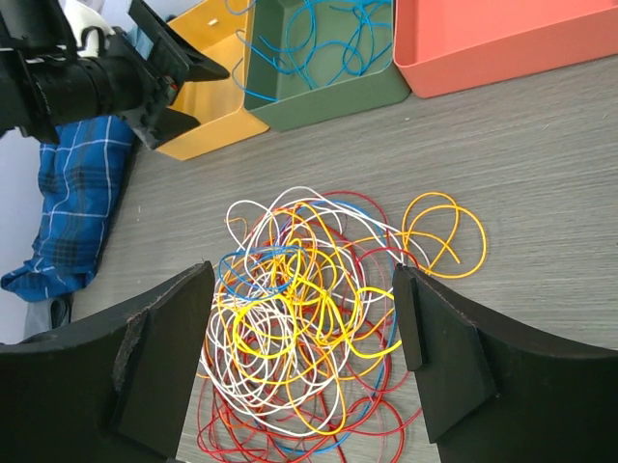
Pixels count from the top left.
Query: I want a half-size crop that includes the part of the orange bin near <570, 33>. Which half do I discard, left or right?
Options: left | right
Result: left
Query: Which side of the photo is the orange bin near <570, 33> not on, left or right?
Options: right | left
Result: left
